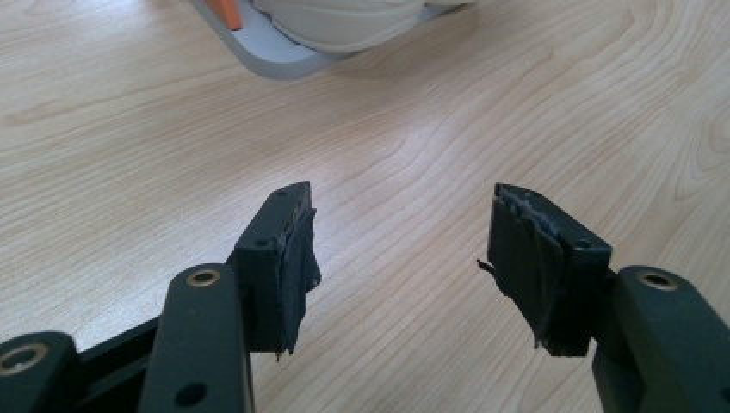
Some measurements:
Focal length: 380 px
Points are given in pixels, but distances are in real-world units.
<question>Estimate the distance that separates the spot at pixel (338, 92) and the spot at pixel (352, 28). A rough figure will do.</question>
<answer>3 centimeters</answer>
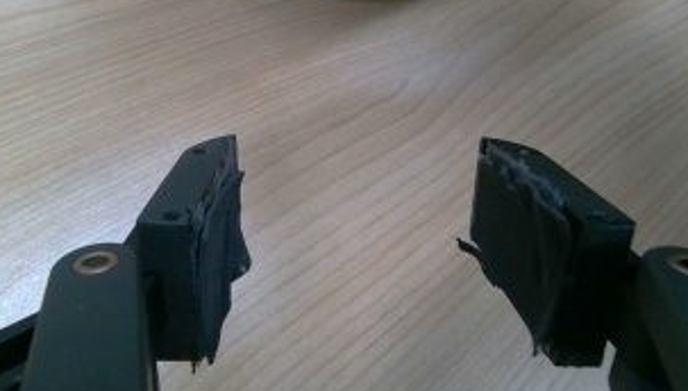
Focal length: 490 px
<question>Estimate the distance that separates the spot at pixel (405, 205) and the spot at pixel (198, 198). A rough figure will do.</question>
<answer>12 centimeters</answer>
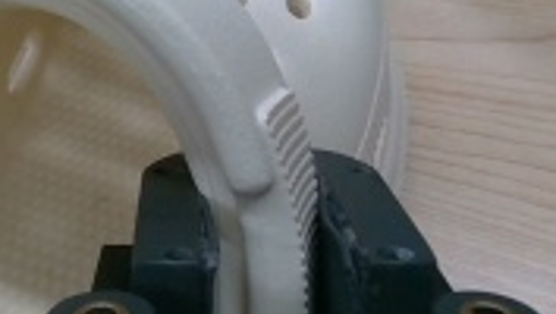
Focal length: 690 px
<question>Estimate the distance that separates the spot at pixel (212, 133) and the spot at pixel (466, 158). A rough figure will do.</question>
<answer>14 centimeters</answer>
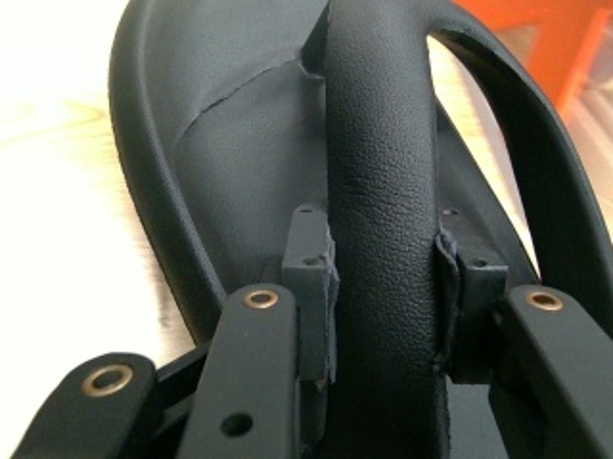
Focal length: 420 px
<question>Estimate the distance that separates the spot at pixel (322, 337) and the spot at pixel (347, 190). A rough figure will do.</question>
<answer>3 centimeters</answer>
